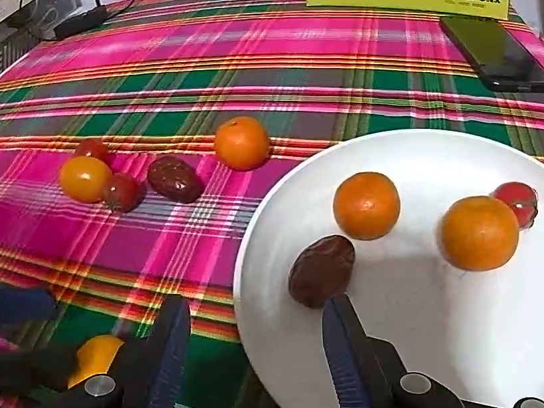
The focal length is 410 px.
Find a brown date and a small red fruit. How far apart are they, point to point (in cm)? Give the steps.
Brown date: pixel (321, 270), depth ≈ 18.0 cm
Small red fruit: pixel (516, 201), depth ≈ 18.6 cm
Offset in the image plane ≈ 11.3 cm
Depth offset = 18.6 - 18.0 = 0.6 cm
Total distance = √(offset in the image plane² + depth offset²) = √(11.3² + 0.6²) = 11.3 cm
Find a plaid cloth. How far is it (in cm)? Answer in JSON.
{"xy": [188, 68], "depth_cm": 41.2}
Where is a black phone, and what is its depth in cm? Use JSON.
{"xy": [496, 51], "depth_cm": 33.0}
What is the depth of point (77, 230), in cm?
26.4
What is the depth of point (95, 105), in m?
0.39
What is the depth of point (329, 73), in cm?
35.4
